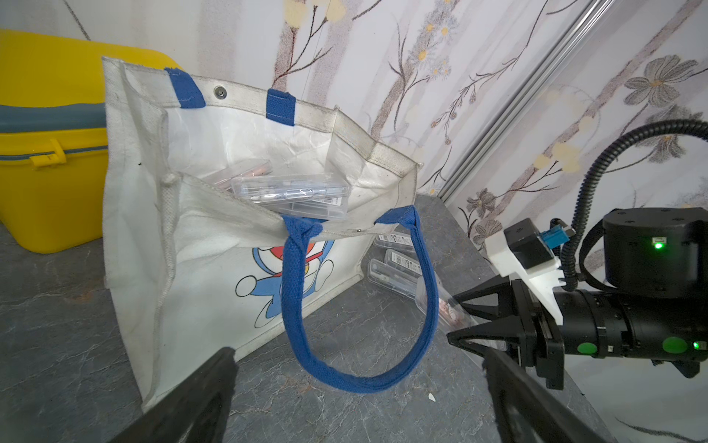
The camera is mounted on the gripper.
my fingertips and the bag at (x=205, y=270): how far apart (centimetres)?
Approximately 16.3 centimetres.
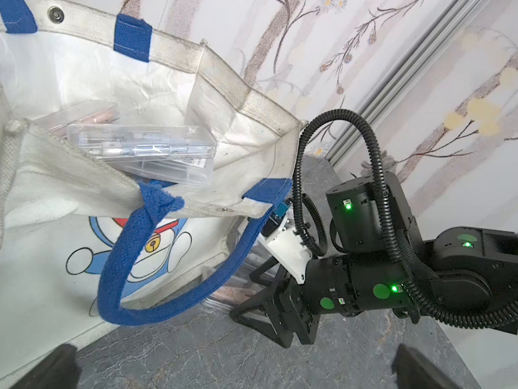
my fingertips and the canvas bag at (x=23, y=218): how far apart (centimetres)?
Approximately 13.9 centimetres.
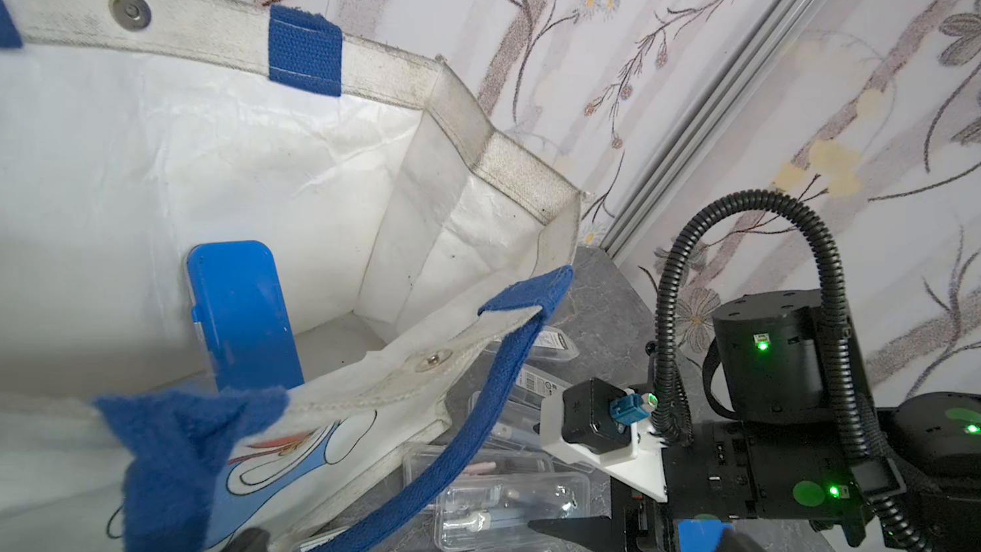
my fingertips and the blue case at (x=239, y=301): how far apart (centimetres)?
Approximately 24.0 centimetres.
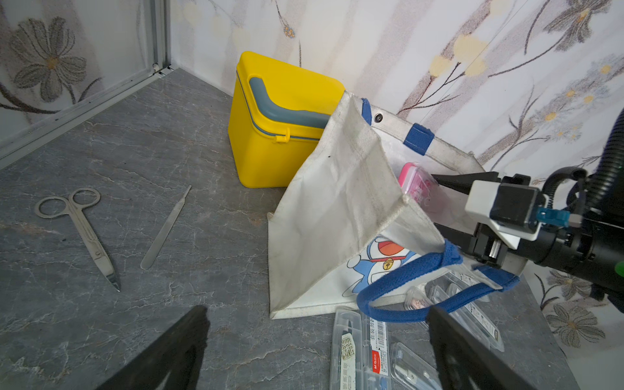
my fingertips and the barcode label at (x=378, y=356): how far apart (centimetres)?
Approximately 27.9 centimetres.
